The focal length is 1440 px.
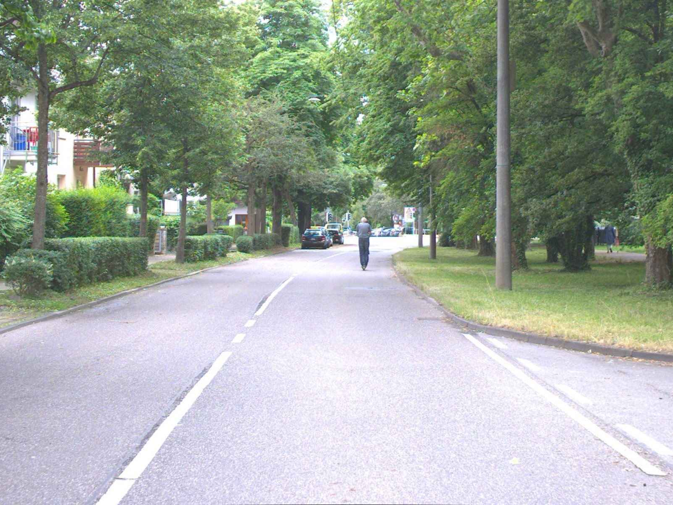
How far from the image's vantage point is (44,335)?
19.9 m

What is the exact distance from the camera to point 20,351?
687 inches

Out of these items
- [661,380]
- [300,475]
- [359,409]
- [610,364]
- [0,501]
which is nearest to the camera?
[0,501]

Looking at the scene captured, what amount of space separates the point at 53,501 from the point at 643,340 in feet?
37.2

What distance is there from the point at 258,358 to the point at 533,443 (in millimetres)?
6996

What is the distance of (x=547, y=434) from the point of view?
10.7 meters

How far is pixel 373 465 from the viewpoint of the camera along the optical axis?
921 centimetres

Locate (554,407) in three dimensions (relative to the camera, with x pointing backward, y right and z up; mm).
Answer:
(-12392, 1873, -1326)

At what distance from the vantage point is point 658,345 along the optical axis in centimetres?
1759

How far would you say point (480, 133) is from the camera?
4298 centimetres

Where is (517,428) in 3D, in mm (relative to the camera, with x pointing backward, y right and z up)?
(-11086, 1391, -1342)

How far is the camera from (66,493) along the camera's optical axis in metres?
8.24

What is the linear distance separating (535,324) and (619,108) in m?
9.79

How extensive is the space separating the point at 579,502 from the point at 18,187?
3473 cm

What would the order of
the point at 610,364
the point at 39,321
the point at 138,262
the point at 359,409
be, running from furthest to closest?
1. the point at 138,262
2. the point at 39,321
3. the point at 610,364
4. the point at 359,409

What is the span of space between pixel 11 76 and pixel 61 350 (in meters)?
8.86

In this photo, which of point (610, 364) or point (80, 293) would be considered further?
point (80, 293)

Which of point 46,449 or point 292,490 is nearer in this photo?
point 292,490

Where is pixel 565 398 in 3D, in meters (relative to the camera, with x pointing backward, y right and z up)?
(-13.19, 2.10, -1.33)

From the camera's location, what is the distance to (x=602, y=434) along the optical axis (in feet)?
35.5

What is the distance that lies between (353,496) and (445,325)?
14586 millimetres

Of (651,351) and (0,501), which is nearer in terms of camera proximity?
(0,501)

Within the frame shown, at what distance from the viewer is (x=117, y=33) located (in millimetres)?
25549
